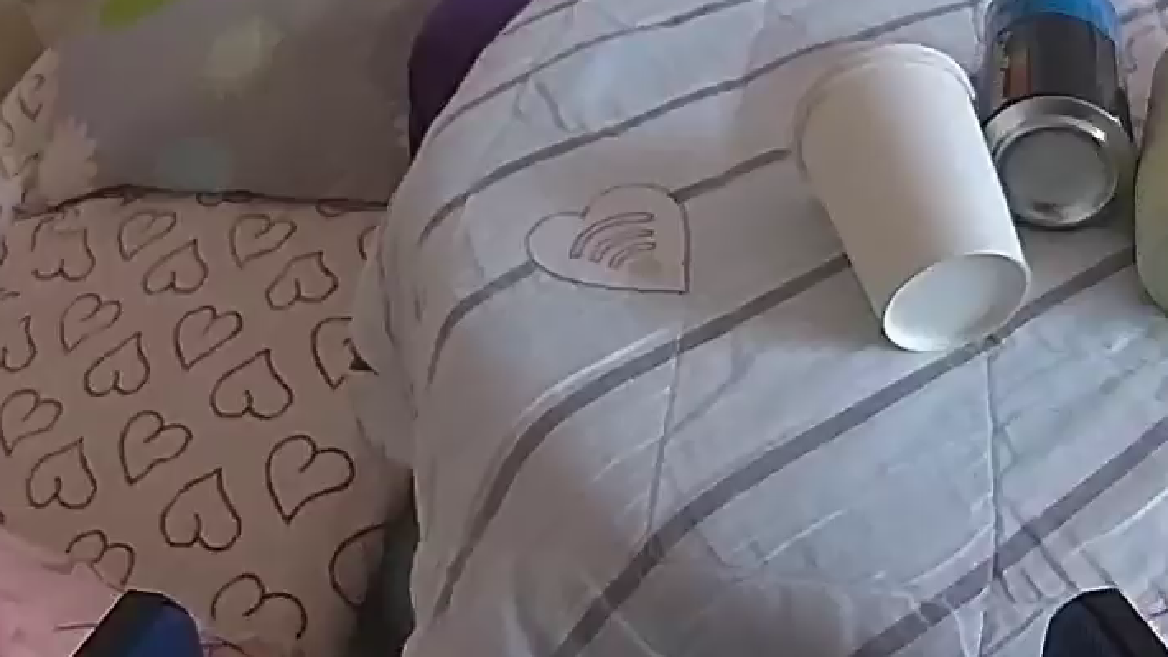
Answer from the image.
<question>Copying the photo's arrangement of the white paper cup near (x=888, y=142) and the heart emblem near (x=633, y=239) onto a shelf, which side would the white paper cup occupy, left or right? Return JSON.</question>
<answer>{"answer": "right"}</answer>
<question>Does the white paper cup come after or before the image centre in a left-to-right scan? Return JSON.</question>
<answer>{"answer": "after"}</answer>
